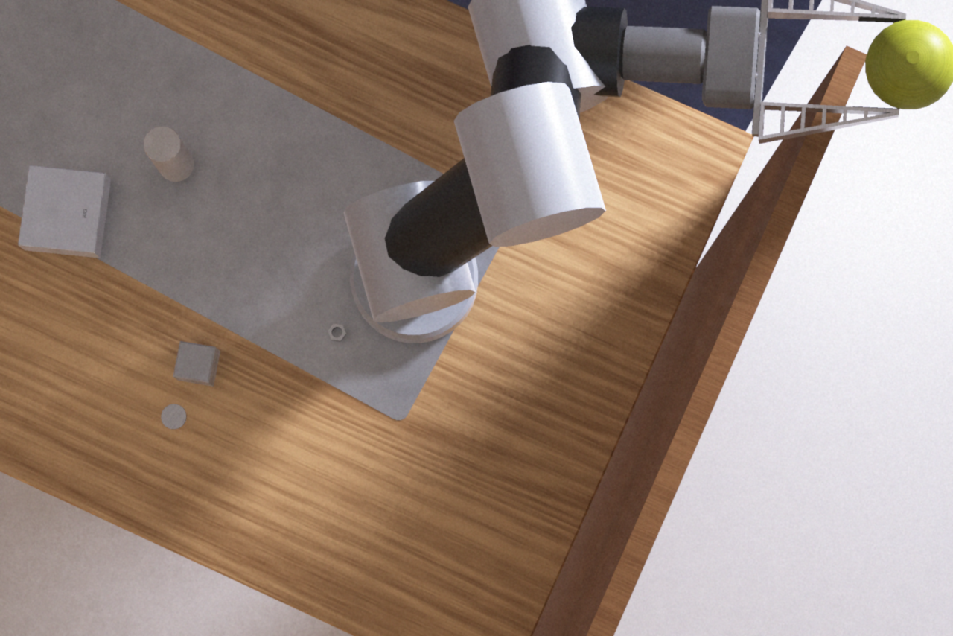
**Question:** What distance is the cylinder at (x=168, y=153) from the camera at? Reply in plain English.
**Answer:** 5.9 ft.

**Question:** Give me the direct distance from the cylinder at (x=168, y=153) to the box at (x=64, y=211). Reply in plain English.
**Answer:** approx 0.4 ft

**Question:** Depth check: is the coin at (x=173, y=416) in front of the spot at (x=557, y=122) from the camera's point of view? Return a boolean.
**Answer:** false

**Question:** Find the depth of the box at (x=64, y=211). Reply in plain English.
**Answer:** Roughly 6.0 ft.

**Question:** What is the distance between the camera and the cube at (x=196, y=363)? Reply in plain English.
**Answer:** Depth: 5.9 ft.

